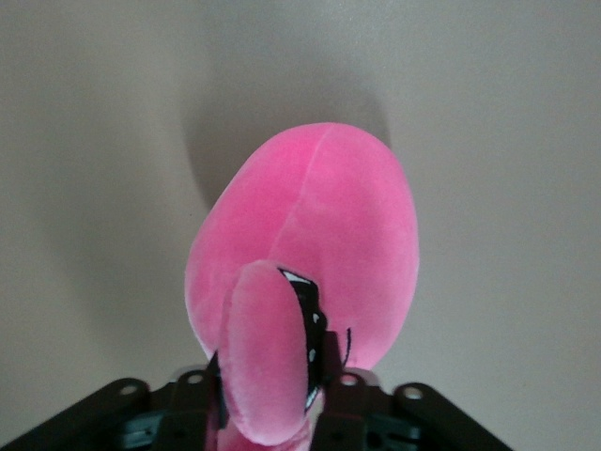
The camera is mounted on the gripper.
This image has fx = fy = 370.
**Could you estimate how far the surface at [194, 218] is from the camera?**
30.3 centimetres

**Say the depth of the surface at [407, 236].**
19.8 centimetres

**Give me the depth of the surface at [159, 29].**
24.2 centimetres

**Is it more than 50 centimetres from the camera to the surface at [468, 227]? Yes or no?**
No

